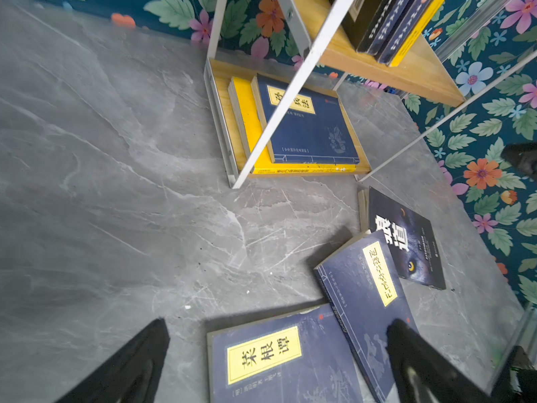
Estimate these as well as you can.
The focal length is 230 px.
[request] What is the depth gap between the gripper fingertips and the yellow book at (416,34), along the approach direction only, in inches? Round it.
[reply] 7 in
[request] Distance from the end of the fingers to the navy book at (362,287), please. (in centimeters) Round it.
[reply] 28 cm
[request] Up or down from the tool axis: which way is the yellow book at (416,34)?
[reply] up
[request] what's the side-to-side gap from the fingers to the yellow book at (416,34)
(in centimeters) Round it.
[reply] right: 12 cm
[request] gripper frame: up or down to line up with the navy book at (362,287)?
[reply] down
